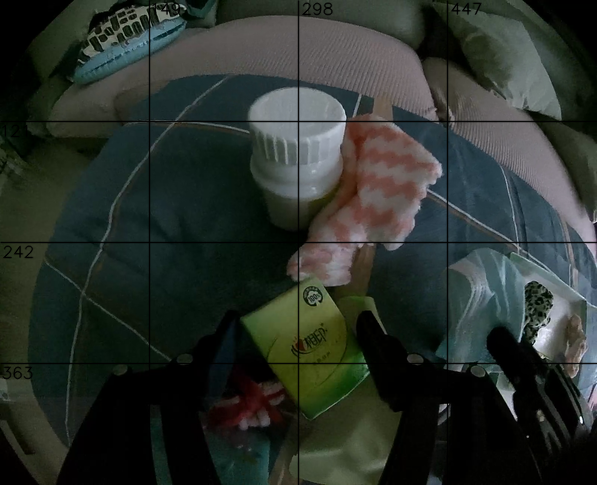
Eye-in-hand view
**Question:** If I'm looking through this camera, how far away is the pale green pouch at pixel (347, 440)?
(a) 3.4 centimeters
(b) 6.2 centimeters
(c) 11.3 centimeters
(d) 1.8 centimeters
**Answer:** (c) 11.3 centimeters

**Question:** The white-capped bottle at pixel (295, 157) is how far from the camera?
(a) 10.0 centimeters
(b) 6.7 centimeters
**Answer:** (a) 10.0 centimeters

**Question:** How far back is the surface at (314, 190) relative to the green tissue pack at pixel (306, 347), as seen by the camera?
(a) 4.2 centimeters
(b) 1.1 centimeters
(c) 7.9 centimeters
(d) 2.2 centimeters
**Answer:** (d) 2.2 centimeters

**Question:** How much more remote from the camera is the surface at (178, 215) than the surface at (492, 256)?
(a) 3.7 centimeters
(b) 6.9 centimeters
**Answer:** (b) 6.9 centimeters

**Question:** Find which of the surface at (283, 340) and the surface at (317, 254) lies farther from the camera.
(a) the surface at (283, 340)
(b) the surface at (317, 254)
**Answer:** (b) the surface at (317, 254)

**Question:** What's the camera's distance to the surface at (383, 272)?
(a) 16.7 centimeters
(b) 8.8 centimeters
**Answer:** (a) 16.7 centimeters

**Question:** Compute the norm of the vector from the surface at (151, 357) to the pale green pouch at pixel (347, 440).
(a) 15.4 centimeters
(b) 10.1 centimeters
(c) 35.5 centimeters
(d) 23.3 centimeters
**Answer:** (a) 15.4 centimeters

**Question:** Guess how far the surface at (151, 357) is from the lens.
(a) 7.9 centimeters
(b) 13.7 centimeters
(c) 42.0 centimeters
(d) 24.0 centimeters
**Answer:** (b) 13.7 centimeters

